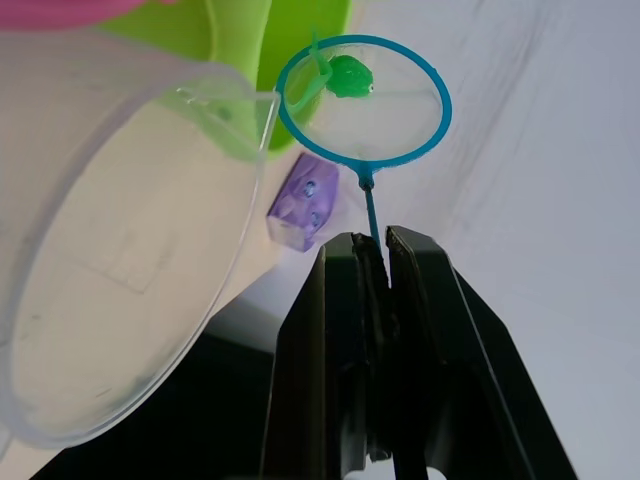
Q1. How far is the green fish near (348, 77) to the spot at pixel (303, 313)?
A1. 13.6 cm.

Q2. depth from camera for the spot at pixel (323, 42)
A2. 18.3 cm.

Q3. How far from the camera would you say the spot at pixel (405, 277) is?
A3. 7.0 cm.

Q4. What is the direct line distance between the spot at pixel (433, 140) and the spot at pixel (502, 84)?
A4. 49.4 cm.

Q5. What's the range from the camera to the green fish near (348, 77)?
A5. 17.3 cm.

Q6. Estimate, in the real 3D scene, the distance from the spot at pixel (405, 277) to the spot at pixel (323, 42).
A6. 15.0 cm.

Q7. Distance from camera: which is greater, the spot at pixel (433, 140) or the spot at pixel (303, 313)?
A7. The spot at pixel (433, 140).

